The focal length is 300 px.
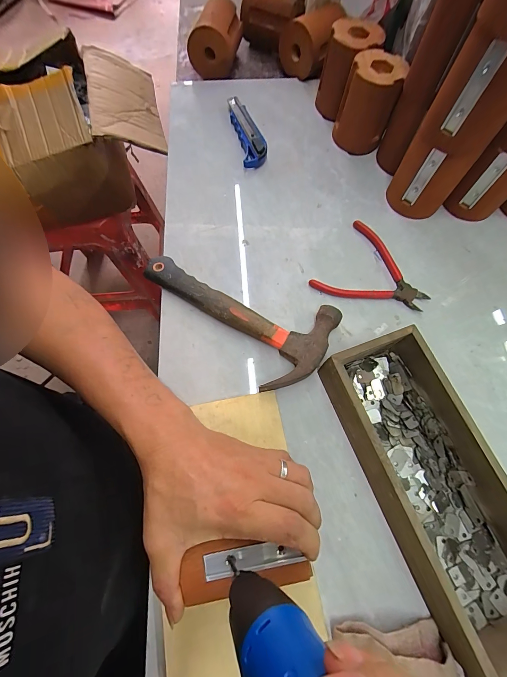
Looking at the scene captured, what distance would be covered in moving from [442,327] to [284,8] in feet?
2.006

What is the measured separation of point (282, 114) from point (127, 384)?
541 mm

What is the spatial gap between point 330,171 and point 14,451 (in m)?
0.507

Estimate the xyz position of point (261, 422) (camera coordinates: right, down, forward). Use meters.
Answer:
(0.009, 0.093, 0.334)

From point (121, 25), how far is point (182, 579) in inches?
108.40

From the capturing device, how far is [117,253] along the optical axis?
0.832 metres

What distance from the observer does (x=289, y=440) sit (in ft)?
1.097

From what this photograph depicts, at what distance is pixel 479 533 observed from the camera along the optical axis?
11.77 inches

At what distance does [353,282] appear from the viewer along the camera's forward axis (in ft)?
1.336

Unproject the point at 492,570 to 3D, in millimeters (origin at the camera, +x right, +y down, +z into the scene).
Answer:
(230, 222, 289)

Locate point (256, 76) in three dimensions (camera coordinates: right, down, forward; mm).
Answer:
(5, -482, 556)

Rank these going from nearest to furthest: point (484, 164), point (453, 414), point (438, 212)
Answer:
1. point (453, 414)
2. point (484, 164)
3. point (438, 212)

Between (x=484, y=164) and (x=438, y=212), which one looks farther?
(x=438, y=212)

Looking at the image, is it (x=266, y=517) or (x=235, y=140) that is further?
(x=235, y=140)

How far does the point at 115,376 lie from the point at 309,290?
260 millimetres

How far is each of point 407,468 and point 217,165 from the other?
48.6 centimetres

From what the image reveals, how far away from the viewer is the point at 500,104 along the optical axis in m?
0.307

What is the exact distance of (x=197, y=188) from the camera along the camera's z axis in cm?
46.1

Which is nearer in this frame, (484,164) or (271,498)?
(271,498)

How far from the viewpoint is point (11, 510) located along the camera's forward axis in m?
0.175

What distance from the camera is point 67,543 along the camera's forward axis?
0.689 feet

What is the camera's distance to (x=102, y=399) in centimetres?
24.4

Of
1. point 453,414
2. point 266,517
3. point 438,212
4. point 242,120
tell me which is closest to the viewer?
point 266,517
